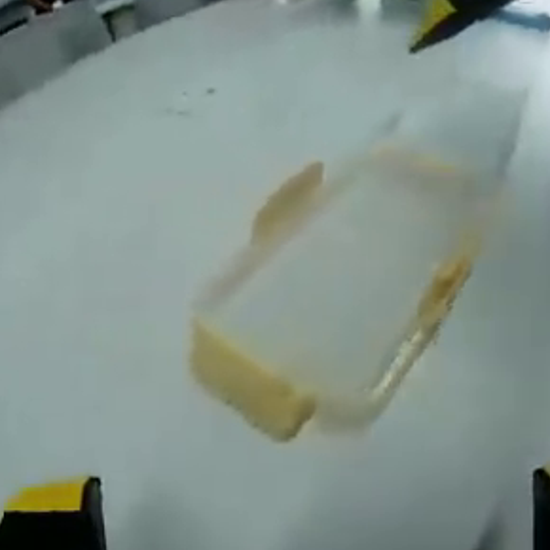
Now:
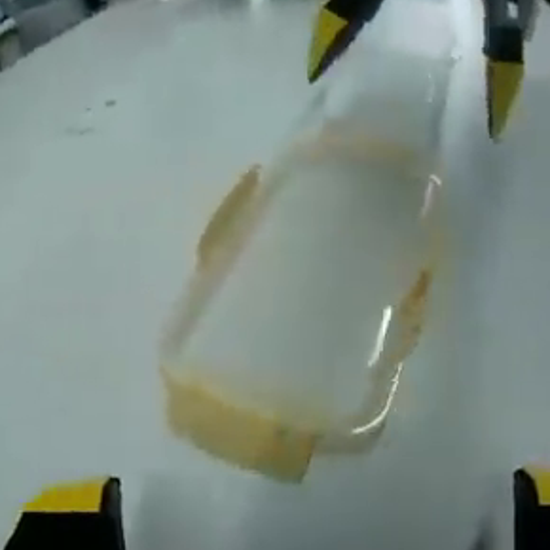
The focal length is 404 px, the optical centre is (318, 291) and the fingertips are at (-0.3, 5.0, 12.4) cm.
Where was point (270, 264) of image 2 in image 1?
[316, 249]
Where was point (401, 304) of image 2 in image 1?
[421, 300]
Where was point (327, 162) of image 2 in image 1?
[392, 171]
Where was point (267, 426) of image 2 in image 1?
[273, 384]
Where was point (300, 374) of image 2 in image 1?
[317, 347]
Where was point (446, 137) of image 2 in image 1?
[511, 168]
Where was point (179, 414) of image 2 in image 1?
[201, 363]
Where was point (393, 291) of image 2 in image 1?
[422, 291]
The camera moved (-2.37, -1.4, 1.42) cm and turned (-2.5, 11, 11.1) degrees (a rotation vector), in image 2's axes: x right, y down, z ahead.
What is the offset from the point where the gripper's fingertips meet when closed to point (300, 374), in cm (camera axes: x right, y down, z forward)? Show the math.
Match in image 1: (317, 347)
Lens distortion: small
Without the rotation = (317, 347) rotated by (2.5, -11, -11.1) degrees = (248, 337)
Shift in x = 248 - 300 = -52 px
Pixels from centre = 248 - 318 = -70 px
Depth = (focal length × move right - pixels from centre × move ahead) / shift = (404 × (-2.37) - (-70) × 1.42) / (-52) = (-957.48 - (-99.4)) / (-52) = -858.08 / (-52) = 16.5 cm
Right of the camera = (x - centre x) × depth / focal length = (300 - 318) × 16.5 / 404 = -0.7 cm
Down from the camera = (y - centre y) × depth / focal length = (374 - 291) × 16.5 / 404 = 3.4 cm
Offset = (right, down, depth) - fingertips = (-0.7, 3.4, 16.5) - (-0.3, 5.0, 12.4) = (-0.4, -1.6, 4.1) cm
Between the fingers? no
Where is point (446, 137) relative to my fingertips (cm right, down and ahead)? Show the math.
Match in image 1: (511, 168)
Lens distortion: too large to triangulate
Depth by eye ≈ 28.0 cm
Right of the camera ≈ 9.7 cm
Down from the camera ≈ -11.7 cm
Offset = (right, down, depth) - fingertips = (9.7, -11.7, 28.0) - (-0.3, 5.0, 12.4) = (10.0, -16.7, 15.6) cm
Between the fingers? no
